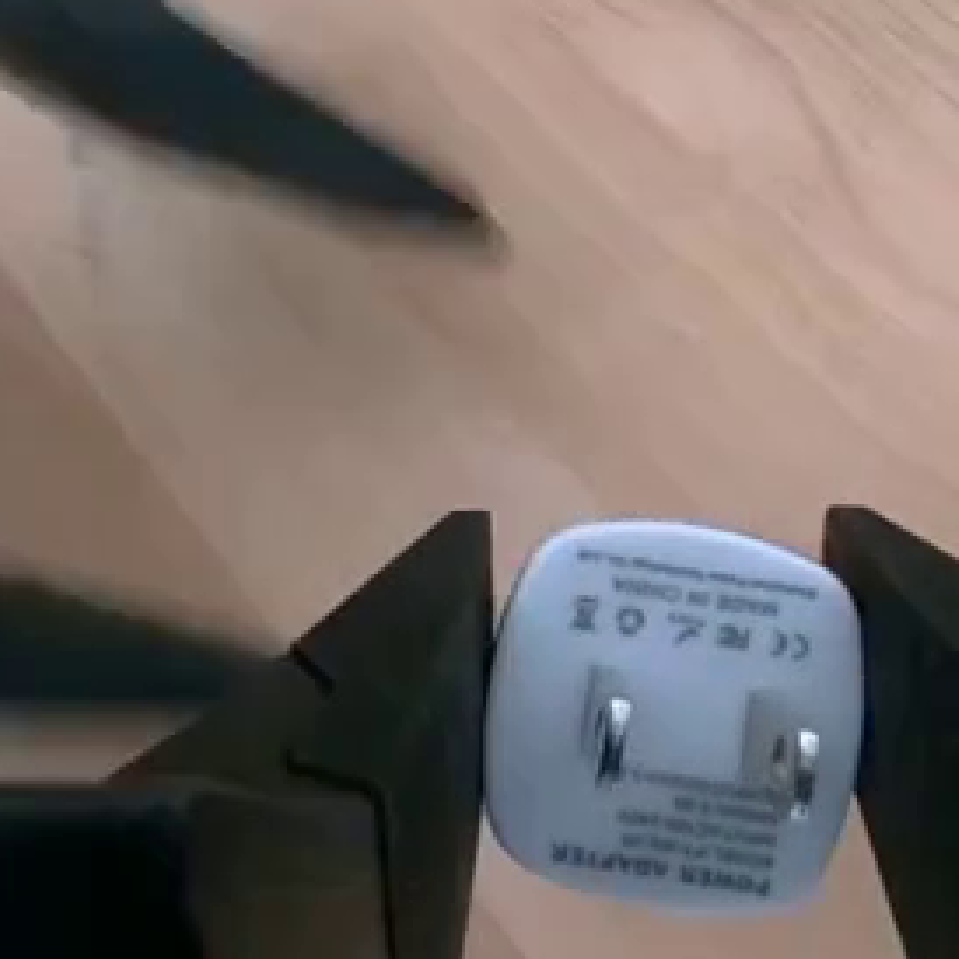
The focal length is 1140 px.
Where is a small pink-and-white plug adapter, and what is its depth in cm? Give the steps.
Location: (670, 715)
Edge pixels: (649, 903), (703, 525)
Size in pixels = sqrt((703 - 649)**2 + (903 - 525)**2) = 382 px
Physical size ~ 3.0 cm
Depth = focal length * physical size / size in pixels = 1140 * 3.0 / 382 = 9.0 cm
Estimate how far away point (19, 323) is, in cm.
19.5
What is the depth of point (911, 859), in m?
0.08
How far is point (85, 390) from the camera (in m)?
0.19
